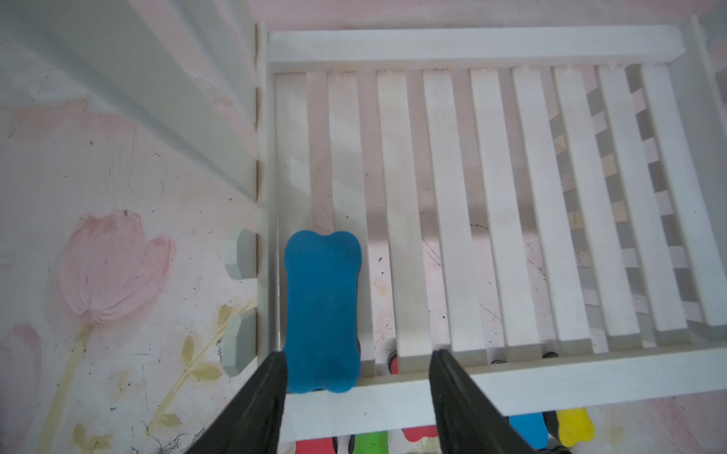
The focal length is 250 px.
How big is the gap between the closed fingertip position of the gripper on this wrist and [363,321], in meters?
0.040

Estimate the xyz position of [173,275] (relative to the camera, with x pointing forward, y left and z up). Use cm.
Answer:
(26.4, 19.1, -5.2)

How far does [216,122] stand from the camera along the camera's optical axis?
92 millimetres

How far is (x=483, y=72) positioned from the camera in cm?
16.9

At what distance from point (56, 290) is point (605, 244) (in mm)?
466

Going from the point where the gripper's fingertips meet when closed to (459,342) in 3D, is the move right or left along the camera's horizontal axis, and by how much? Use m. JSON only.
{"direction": "right", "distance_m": 0.055}

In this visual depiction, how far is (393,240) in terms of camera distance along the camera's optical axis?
14.7 centimetres

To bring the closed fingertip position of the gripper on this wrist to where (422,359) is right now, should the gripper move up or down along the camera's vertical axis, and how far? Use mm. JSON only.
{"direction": "down", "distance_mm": 19}

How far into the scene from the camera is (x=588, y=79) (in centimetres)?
17.6

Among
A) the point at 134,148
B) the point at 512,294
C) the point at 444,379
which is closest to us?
the point at 444,379

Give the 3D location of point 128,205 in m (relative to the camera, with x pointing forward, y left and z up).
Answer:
(0.272, 0.246, 0.015)

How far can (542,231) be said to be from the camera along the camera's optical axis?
0.153 meters

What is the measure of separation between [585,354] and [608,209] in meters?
0.083

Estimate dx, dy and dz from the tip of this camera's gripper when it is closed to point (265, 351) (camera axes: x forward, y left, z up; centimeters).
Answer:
(2.5, 4.4, -0.7)

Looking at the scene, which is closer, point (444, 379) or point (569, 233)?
point (444, 379)

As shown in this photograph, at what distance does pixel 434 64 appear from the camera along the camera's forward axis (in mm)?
165

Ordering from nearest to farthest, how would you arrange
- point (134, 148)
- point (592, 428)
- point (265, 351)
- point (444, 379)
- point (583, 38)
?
1. point (444, 379)
2. point (265, 351)
3. point (583, 38)
4. point (592, 428)
5. point (134, 148)

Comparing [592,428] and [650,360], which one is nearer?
[650,360]

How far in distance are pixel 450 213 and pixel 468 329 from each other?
61 millimetres

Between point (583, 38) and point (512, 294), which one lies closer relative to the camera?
point (512, 294)

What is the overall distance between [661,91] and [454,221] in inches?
6.87

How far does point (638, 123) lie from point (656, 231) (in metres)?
0.071

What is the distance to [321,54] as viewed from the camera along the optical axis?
0.509ft

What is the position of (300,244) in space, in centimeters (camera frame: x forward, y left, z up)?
(12.6, 2.9, -1.1)

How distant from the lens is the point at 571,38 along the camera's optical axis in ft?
0.549

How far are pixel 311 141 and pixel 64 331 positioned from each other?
1.029ft

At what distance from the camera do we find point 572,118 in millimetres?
167
